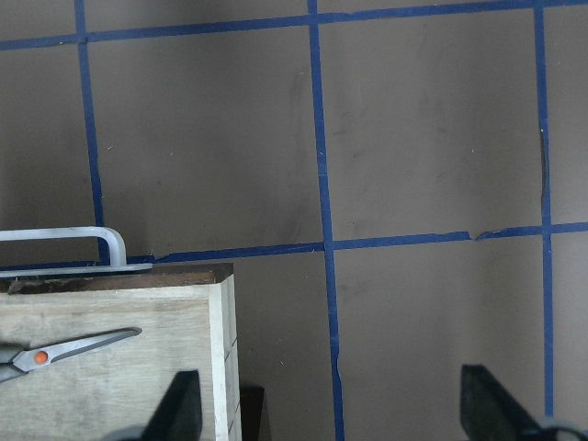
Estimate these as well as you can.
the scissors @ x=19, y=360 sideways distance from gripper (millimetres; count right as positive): -239
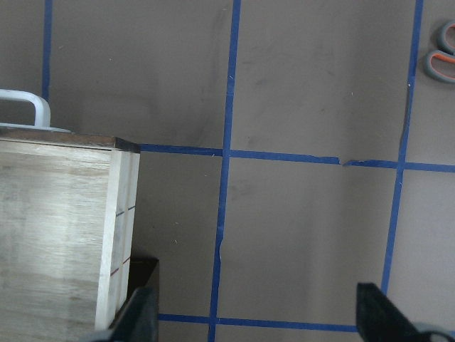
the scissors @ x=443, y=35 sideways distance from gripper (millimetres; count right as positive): 260
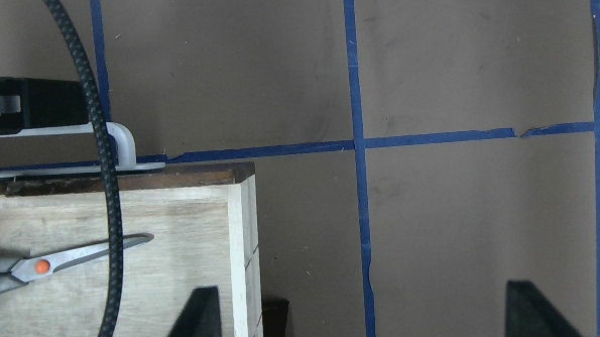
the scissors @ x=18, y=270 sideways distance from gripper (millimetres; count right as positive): -240
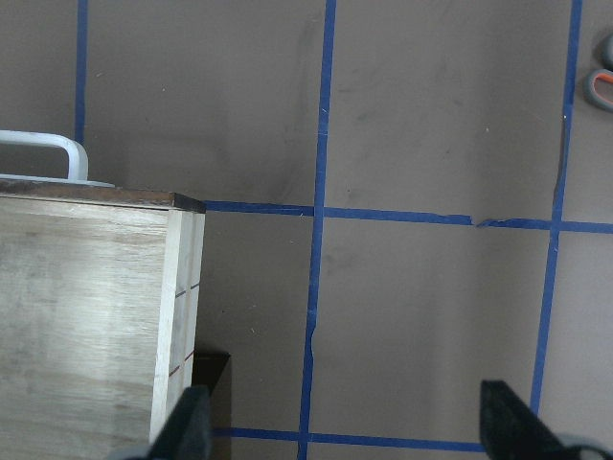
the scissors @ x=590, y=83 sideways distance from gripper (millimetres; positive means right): 255
